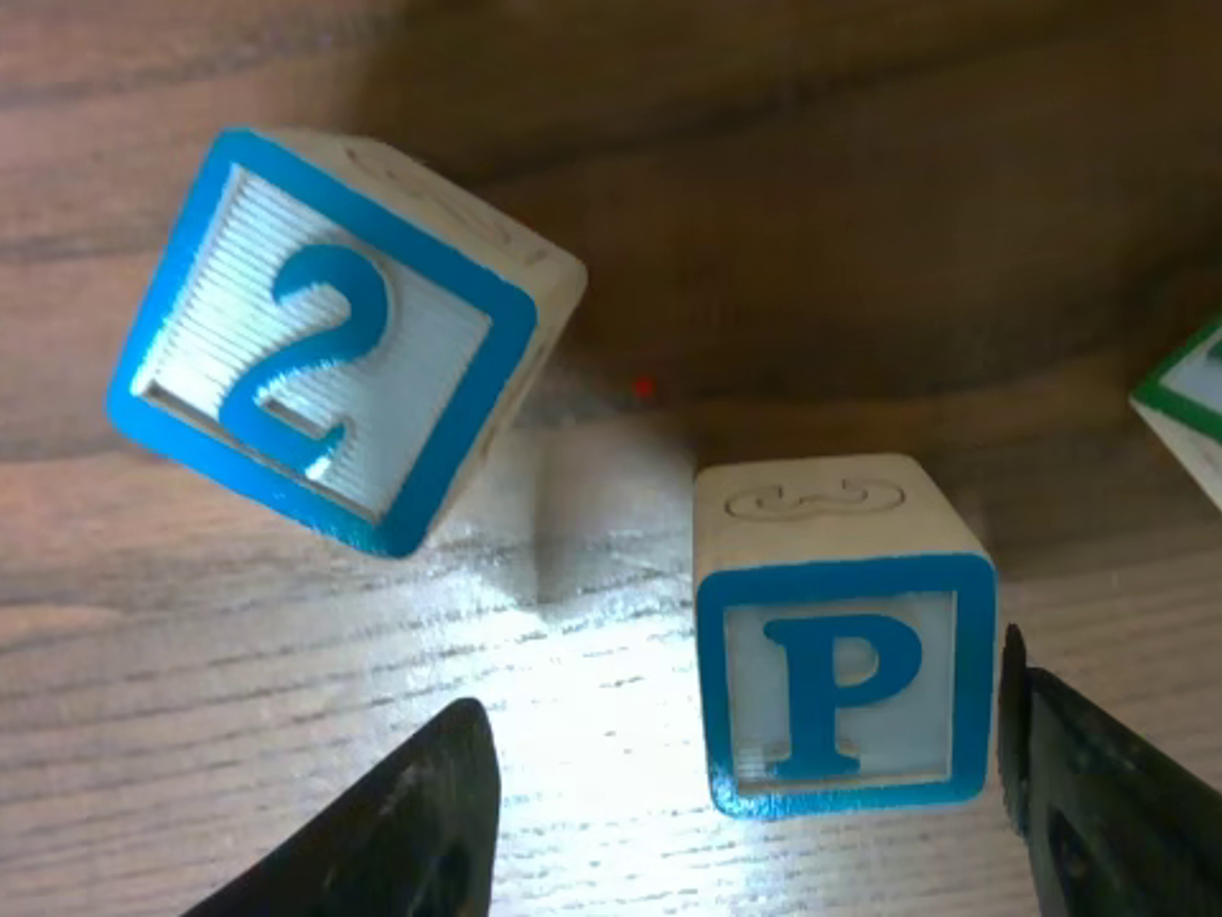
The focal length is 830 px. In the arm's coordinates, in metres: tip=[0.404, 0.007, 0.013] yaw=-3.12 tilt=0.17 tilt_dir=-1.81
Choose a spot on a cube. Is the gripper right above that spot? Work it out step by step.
Cube: pixel (843, 569)
Where the gripper would land: (729, 758)
Offset right in the image ≈ 0.011 m
Offset up in the image ≈ 0.027 m
Image right, in the arm's axes = (cos(yaw), sin(yaw)) = (cos(-3.12), sin(-3.12)) = (-1.000, -0.022)
Image up, in the arm's axes = (-sin(yaw), cos(yaw)) = (0.022, -1.000)
Move = offset right × image right + offset up × image up = 0.011 × (-1.000, -0.022) + 0.027 × (0.022, -1.000) = (-0.010, -0.027) m
Target = tip + move = (0.404, 0.007) + (-0.010, -0.027) = (0.394, -0.020) m
Distance to move = √((-0.010)² + (-0.027)²) = 0.029 m
Lined up (within 0.02 m)? 0.029 ≥ 0.02, so no
